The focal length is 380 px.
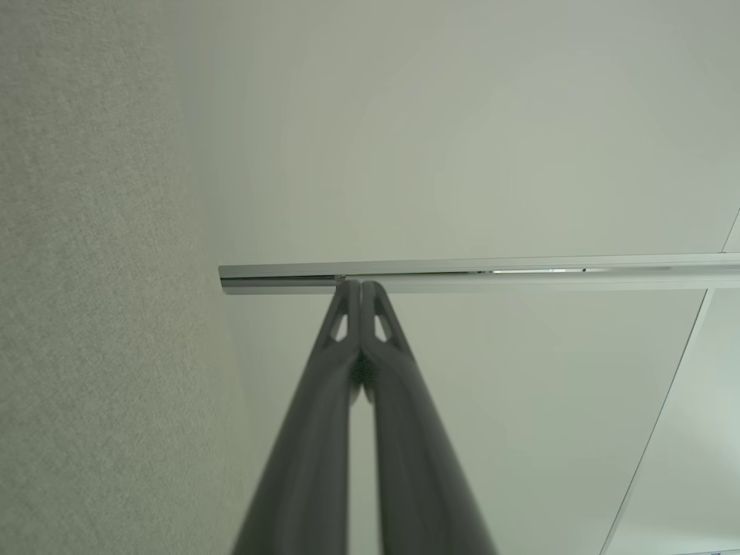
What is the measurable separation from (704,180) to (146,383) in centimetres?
90.2

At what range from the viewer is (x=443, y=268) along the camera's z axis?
752 mm

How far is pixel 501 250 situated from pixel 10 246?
2.388 ft

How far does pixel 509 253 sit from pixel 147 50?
0.669 m

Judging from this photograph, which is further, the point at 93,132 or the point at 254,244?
the point at 254,244

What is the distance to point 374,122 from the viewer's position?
2.037 ft

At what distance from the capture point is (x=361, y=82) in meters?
0.590

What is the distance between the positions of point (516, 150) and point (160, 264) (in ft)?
1.964

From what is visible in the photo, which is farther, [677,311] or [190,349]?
[677,311]

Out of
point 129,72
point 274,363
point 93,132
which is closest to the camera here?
point 93,132

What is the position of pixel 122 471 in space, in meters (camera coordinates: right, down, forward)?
(-0.154, 0.121, 0.234)

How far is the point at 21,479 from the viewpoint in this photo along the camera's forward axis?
0.541 feet

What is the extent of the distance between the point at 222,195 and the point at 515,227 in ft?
1.811

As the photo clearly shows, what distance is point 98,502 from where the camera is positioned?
0.212m

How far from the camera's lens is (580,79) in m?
0.605

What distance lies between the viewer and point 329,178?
0.664 meters

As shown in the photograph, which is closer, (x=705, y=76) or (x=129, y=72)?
(x=129, y=72)

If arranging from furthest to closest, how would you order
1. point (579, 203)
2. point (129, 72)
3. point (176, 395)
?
point (579, 203)
point (176, 395)
point (129, 72)

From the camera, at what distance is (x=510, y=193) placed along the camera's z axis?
2.285 feet

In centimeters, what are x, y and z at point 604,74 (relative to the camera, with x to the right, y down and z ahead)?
(39.0, -33.8, 60.3)

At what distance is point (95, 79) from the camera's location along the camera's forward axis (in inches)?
8.76

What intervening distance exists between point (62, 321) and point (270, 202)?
51.5 cm

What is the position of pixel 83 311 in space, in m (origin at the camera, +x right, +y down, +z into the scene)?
(-0.159, 0.019, 0.207)
